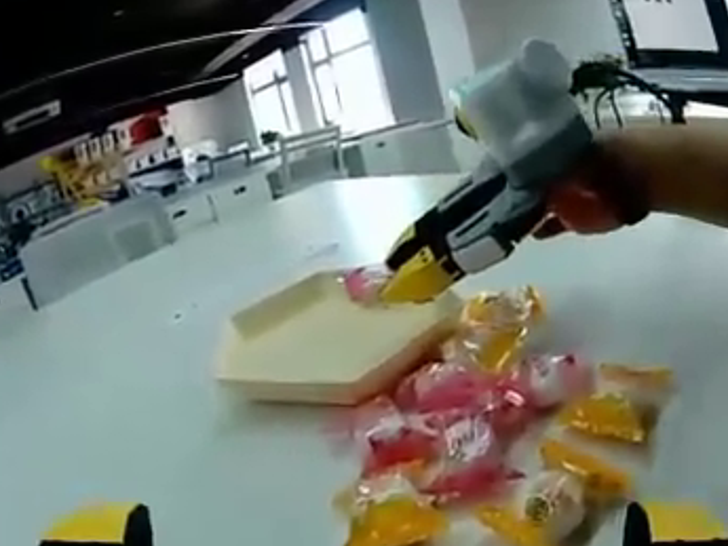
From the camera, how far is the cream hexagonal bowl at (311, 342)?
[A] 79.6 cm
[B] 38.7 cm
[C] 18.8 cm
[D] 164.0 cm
B
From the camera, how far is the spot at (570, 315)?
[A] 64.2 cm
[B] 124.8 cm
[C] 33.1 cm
C
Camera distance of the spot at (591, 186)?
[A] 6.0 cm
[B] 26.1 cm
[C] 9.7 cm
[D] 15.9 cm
B
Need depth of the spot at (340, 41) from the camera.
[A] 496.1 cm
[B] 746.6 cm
A
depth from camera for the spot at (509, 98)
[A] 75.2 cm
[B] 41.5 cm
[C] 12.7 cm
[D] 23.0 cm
D
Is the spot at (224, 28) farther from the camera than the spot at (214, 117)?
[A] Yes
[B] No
B
